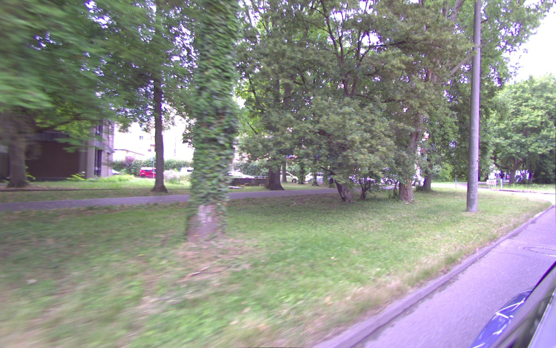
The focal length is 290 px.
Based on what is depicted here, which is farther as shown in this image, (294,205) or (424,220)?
(294,205)

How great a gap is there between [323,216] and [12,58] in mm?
7906

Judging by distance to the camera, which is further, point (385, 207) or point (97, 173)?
point (97, 173)

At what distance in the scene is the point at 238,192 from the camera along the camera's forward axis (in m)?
16.4

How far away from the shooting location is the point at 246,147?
9317mm

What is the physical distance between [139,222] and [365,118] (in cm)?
678

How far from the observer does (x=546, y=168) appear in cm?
4062

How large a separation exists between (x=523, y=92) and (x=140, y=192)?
134 feet

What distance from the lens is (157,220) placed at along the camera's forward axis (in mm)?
7774

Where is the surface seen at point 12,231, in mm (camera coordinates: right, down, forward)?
(-5806, 1294, 6377)

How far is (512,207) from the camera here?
11628 mm

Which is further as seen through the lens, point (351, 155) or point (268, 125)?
point (268, 125)

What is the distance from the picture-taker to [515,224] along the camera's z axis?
7.89 metres

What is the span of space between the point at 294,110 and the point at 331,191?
420 inches

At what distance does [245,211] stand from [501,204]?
11720 mm

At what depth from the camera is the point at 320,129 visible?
910cm

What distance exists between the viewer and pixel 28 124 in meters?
3.20

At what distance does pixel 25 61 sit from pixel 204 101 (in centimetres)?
213

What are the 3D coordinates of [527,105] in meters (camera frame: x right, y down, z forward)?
(28.42, -6.95, 32.22)

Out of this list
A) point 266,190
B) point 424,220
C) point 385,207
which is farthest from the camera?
point 266,190

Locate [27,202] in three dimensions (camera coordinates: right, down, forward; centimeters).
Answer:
(-889, 110, 1034)

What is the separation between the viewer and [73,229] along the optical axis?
259 inches

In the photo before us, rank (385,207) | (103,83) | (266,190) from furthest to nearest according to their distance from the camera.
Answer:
(266,190) > (385,207) > (103,83)
